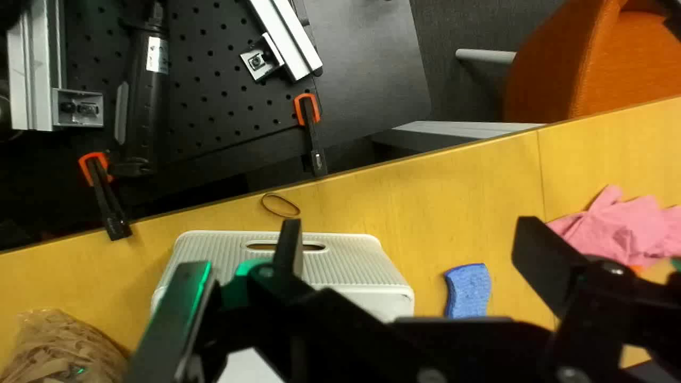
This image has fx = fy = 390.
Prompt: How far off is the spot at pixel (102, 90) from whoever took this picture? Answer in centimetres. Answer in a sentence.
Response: The spot at pixel (102, 90) is at a depth of 46.8 centimeters.

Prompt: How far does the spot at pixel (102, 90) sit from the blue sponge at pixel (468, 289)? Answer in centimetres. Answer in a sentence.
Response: distance from the blue sponge at pixel (468, 289) to the spot at pixel (102, 90) is roughly 56.8 centimeters

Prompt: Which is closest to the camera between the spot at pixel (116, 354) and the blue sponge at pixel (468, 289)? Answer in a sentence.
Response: Looking at the spot at pixel (116, 354) and the blue sponge at pixel (468, 289), what sits nearer the lens is the spot at pixel (116, 354).

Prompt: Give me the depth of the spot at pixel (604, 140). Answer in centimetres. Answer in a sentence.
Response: The depth at the spot at pixel (604, 140) is 61.9 centimeters.

